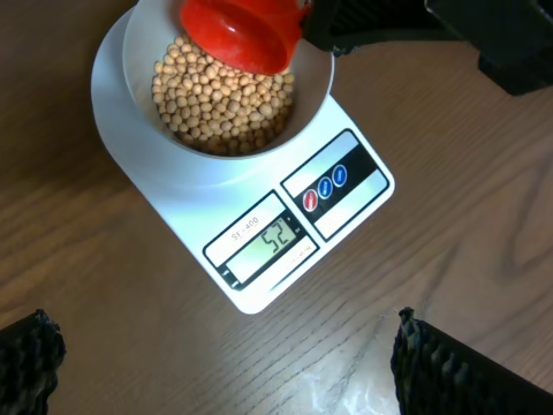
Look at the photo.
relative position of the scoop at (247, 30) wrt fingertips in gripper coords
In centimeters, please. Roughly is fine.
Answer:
right by 1, then up by 7, then forward by 15
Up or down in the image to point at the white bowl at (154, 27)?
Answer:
up
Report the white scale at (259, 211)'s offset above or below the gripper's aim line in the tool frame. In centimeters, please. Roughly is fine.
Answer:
down by 5
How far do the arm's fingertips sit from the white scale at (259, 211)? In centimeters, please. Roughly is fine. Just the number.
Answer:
17
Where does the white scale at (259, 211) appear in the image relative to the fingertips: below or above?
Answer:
above
